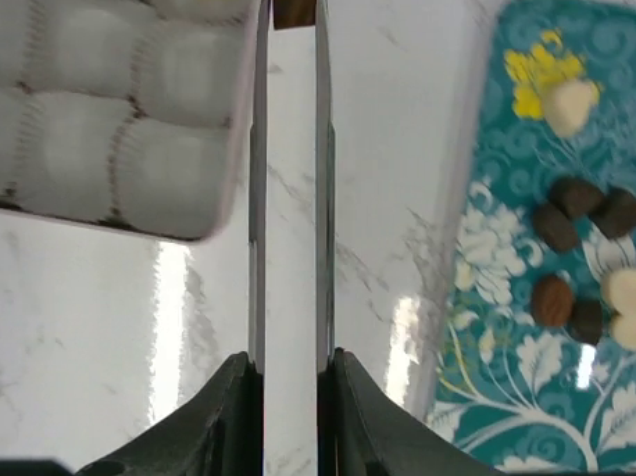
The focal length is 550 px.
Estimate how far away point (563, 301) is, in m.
0.356
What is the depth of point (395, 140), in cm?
35.0
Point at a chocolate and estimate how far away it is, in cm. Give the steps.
Position in the image: (620, 213)
Opposite edges: (605, 200), (632, 230)
Apparent span = sqrt((632 - 605)**2 + (230 - 200)**2) = 40 px
Actual span ~ 2.6 cm
Depth = focal length * actual span / apparent span = 550 * 2.6 / 40 = 35.8 cm
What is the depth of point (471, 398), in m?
0.381
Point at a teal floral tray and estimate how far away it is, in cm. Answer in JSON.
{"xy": [531, 400], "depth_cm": 38.4}
